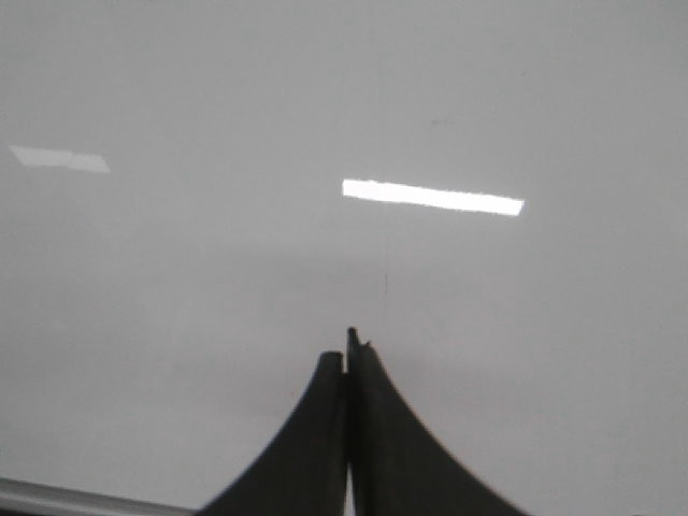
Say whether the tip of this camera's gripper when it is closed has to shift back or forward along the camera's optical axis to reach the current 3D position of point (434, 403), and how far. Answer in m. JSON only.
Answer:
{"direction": "forward", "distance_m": 0.185}

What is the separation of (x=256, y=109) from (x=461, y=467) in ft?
0.907

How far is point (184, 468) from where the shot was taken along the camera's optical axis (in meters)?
0.321

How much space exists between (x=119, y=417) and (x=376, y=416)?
0.287 meters

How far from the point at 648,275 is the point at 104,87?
33.3 cm

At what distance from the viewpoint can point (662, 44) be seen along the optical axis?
0.974ft

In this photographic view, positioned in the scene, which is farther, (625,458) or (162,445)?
(162,445)

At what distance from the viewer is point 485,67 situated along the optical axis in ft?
0.999

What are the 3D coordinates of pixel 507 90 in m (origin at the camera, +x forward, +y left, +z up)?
(0.303, -0.095, 0.088)

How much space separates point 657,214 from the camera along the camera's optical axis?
29.4 cm

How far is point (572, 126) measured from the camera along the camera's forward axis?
0.983ft

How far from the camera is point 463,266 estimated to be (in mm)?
301

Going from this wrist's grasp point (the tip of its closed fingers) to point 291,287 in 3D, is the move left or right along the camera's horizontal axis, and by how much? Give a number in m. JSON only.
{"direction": "left", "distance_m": 0.032}

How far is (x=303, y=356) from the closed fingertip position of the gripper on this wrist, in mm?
198

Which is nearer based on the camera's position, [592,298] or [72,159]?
[592,298]

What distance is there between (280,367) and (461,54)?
210 mm

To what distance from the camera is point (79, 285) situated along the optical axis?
323 mm

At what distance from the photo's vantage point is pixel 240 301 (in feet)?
1.029

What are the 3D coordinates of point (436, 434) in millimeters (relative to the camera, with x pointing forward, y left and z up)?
(302, -55, -107)

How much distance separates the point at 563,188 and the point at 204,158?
0.683ft

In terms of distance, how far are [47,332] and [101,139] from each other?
0.122m

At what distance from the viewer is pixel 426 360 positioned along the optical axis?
0.991 ft

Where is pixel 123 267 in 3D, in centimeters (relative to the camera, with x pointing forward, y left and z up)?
(32.1, 13.1, -1.3)

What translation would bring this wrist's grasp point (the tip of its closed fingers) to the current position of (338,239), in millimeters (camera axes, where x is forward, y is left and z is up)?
(192, 5, 36)
